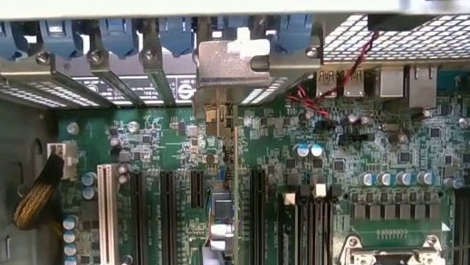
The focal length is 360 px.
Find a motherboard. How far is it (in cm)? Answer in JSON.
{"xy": [345, 196], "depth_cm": 24.6}
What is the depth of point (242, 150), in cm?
24.5
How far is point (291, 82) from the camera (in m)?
0.158
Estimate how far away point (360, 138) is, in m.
0.235
